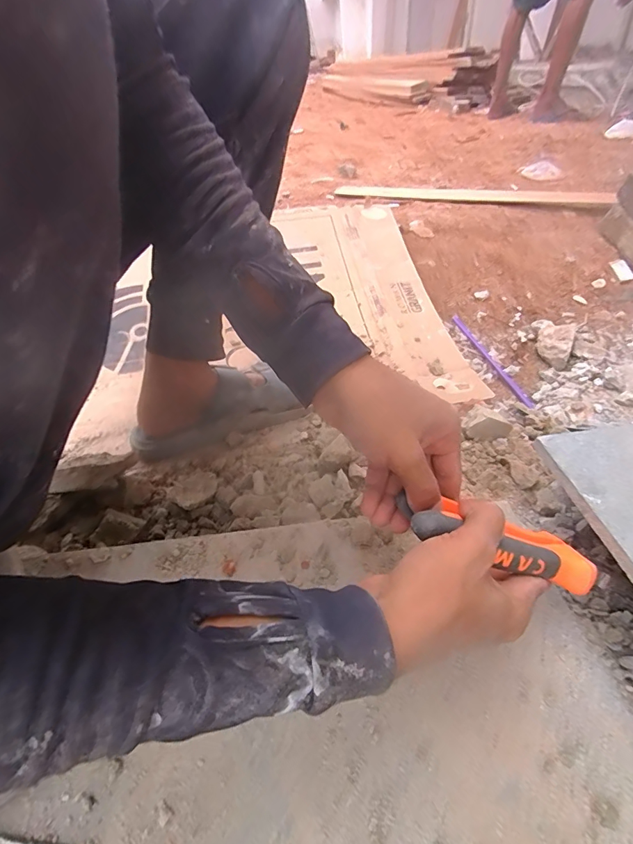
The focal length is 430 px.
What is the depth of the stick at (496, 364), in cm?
67.7
